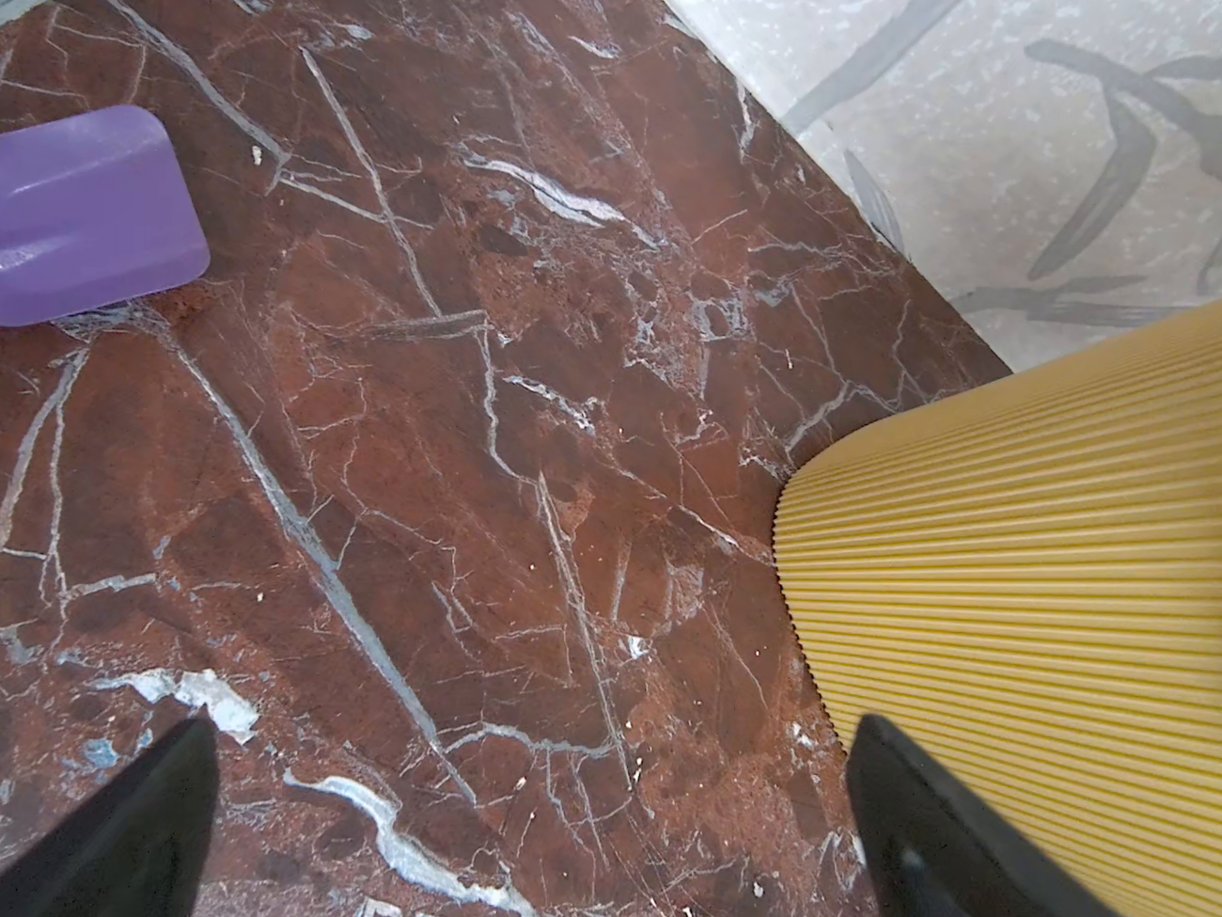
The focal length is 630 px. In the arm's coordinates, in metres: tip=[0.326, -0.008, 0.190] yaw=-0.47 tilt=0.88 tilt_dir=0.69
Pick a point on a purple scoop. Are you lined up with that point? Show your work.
Purple scoop: at (60, 228)
Spot straight below the gripper: (321, 676)
Gap right in the picture ≈ -0.110 m
Gap up in the picture ≈ 0.147 m
Picture right, in the arm's axes = (cos(yaw), sin(yaw)) = (cos(-0.47), sin(-0.47)) = (0.892, -0.453)
Picture up, in the arm's axes = (-sin(yaw), cos(yaw)) = (0.453, 0.892)
Move = gap right · picture right + gap up · picture up = -0.110 · (0.892, -0.453) + 0.147 · (0.453, 0.892) = (-0.032, 0.181) m
Goal = tip + move = (0.326, -0.008) + (-0.032, 0.181) = (0.294, 0.173) m
Distance to move = √((-0.032)² + 0.181²) = 0.184 m
Lined up (within 0.02 m)? 0.184 ≥ 0.02, so no
